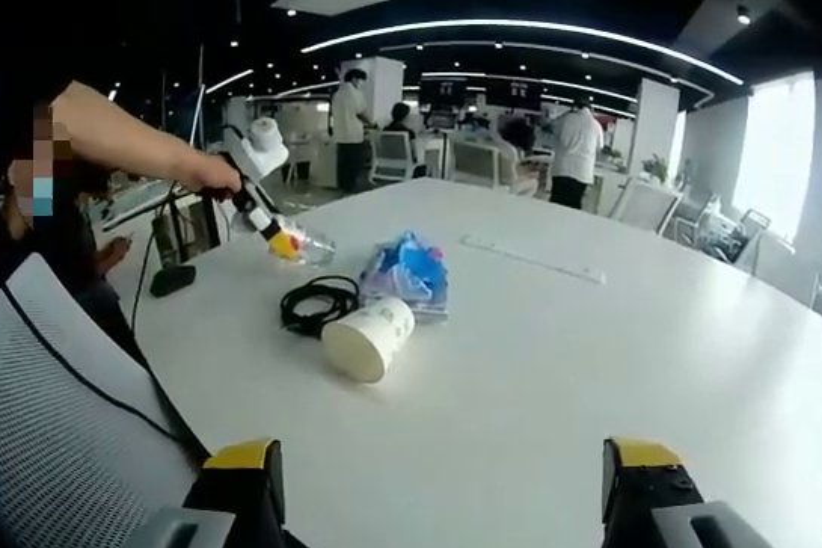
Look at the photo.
the cup @ x=362, y=341 real width = 6.6 centimeters
the cup @ x=362, y=341 maximum length = 9.8 centimeters
